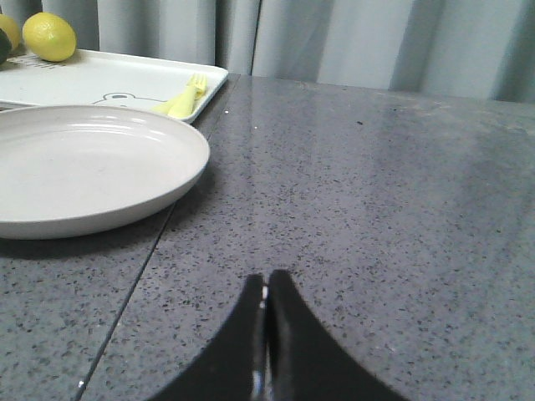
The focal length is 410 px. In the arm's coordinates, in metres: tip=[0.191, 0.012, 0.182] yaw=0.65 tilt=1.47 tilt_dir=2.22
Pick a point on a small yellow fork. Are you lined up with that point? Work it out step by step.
Small yellow fork: pixel (186, 97)
Going straight down, the gripper lands: below the image
Offset right in the image: about -0.095 m
Offset up in the image: about 0.387 m
Image right, in the arm's axes = (cos(yaw), sin(yaw)) = (cos(0.65), sin(0.65)) = (0.796, 0.605)
Image up, in the arm's axes = (-sin(yaw), cos(yaw)) = (-0.605, 0.796)
Move = offset right * image right + offset up * image up = -0.095 * (0.796, 0.605) + 0.387 * (-0.605, 0.796) = (-0.310, 0.251) m
Goal = tip + move = (0.191, 0.012) + (-0.310, 0.251) = (-0.119, 0.263) m
Length of the move = sqrt((-0.310)^2 + 0.251^2) = 0.399 m
Lined up (within 0.02 m)? 0.399 >= 0.02, so no
